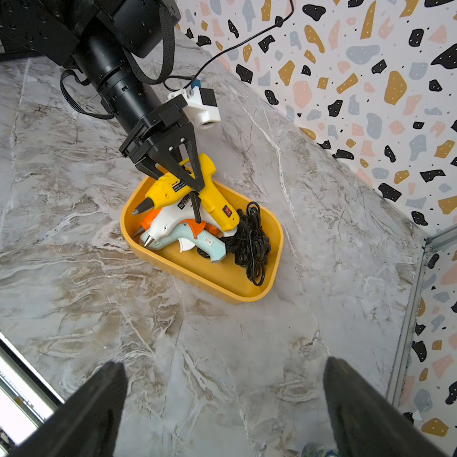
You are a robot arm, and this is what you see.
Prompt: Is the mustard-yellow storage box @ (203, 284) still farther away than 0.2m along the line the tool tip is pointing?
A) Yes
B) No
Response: A

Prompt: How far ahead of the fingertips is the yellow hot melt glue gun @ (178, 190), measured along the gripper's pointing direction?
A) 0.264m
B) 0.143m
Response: A

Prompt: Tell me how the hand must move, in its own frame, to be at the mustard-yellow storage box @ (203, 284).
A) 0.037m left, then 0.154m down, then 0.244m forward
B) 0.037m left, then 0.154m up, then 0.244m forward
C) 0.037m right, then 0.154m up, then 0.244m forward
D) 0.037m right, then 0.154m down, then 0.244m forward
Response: A

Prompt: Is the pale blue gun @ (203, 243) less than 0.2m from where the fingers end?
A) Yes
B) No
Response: B

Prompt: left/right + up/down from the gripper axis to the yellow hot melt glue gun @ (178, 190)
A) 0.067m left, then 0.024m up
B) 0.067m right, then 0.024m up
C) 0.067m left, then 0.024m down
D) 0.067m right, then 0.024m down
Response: C

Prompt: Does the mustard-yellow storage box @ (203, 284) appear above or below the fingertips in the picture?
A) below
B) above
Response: B

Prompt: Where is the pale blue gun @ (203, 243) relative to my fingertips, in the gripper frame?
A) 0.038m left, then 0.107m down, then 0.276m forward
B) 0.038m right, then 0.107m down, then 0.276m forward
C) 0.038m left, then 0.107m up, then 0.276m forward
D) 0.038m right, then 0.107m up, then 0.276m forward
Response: A

